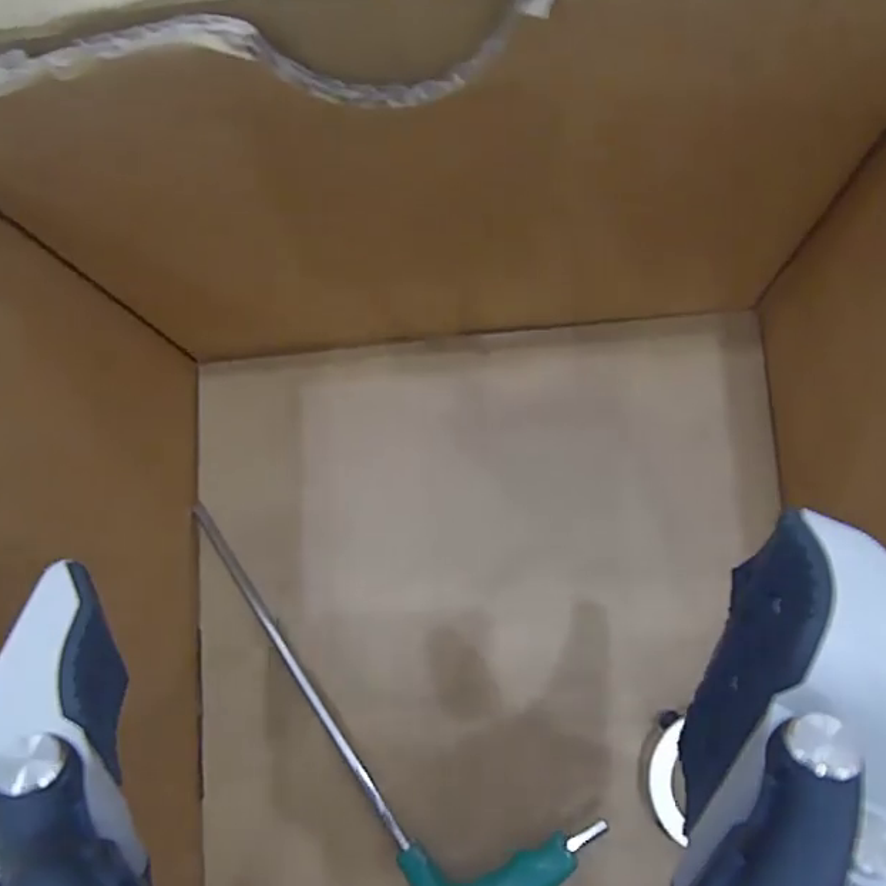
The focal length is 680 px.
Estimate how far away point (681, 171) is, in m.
0.172
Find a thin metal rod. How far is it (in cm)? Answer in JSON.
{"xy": [366, 782], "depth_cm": 24.6}
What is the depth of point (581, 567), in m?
0.247
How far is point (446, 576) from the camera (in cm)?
25.3
